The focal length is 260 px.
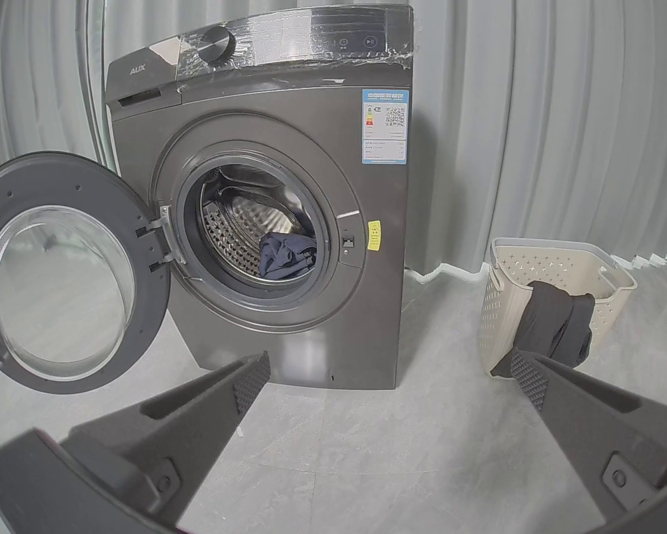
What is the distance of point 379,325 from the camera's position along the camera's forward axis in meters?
0.539

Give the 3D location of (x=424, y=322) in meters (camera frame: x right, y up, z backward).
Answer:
(0.316, -0.207, -0.889)

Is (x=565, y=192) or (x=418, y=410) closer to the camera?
(x=418, y=410)

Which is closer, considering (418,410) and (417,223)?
(418,410)

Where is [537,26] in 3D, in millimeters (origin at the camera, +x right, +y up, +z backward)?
(691, 842, -479)

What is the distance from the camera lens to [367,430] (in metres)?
0.602

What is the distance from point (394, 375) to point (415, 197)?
0.657m

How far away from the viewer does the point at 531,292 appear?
1.470 ft

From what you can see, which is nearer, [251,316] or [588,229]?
[251,316]

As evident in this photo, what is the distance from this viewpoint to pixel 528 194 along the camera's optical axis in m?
0.818

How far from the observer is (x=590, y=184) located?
761 millimetres

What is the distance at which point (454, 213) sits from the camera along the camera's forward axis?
100.9cm

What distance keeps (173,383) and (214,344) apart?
248 millimetres

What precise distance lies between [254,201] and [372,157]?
516mm

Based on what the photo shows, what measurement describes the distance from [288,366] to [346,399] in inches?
7.08

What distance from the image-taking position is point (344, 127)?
344 millimetres

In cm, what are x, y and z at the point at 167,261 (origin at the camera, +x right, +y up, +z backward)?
(-35.6, 0.2, -52.3)

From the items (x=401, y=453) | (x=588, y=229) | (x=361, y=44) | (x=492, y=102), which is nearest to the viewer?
(x=361, y=44)

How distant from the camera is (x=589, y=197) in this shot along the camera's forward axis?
786mm

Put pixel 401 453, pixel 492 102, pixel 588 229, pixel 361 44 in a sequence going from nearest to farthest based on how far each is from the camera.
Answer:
pixel 361 44
pixel 401 453
pixel 492 102
pixel 588 229

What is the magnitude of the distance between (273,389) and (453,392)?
1.640 feet

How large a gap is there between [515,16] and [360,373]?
1.249 m

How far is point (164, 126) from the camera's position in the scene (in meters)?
0.392
